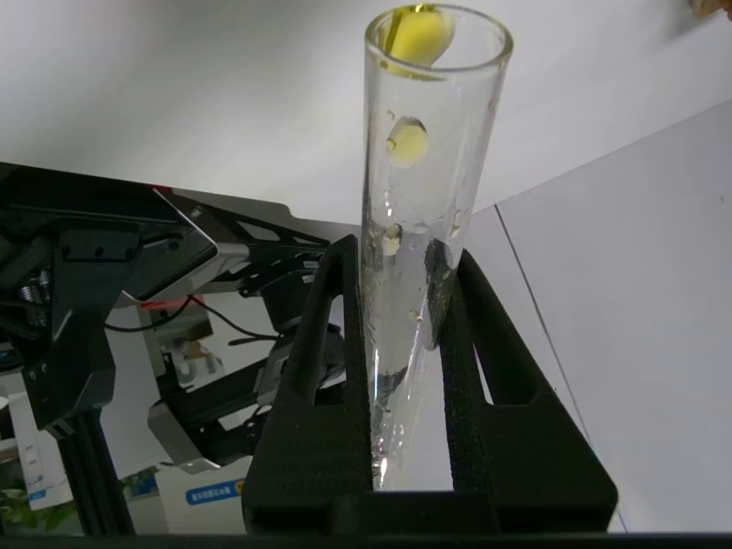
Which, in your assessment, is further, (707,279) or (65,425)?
(707,279)

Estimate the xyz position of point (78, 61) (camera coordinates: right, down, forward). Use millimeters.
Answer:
(-126, -94, 211)

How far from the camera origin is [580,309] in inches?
30.26

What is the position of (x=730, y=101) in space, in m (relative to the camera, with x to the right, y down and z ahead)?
(0.491, -0.234, 0.666)

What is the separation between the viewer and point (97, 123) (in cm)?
25.6

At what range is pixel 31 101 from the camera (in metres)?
0.22

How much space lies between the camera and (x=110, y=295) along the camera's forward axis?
45.8cm

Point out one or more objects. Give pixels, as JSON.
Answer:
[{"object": "glass tube", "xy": [422, 221]}]

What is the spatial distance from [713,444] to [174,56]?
808 mm

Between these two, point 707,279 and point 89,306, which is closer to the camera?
point 89,306

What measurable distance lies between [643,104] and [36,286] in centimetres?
65.2

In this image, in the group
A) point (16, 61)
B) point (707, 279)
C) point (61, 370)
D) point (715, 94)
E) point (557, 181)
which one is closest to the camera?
point (16, 61)

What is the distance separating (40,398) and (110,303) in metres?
0.10

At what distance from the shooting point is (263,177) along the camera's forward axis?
0.39 m

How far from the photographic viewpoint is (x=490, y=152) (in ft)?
1.76

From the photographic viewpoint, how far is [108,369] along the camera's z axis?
1.407 feet

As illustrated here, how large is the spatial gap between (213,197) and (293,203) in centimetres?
9.5

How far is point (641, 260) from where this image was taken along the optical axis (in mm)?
726
